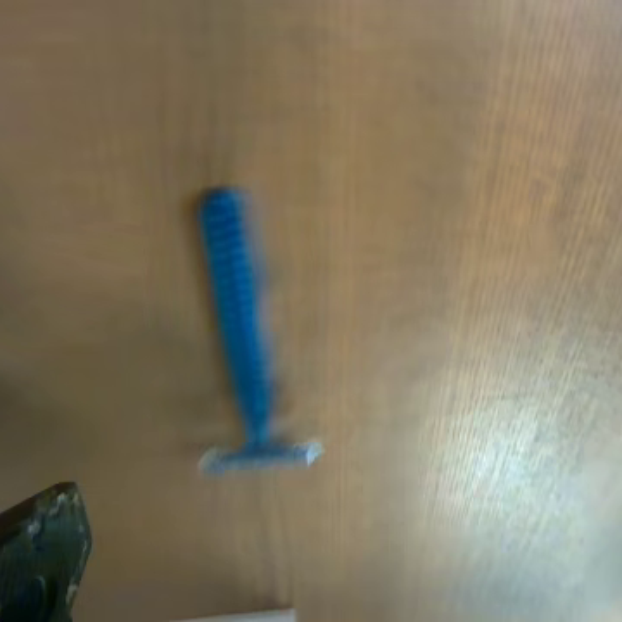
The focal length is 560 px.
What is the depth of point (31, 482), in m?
0.23
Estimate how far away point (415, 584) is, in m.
0.33
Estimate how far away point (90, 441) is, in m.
0.22
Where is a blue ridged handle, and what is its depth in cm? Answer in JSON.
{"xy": [230, 249], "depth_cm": 17.8}
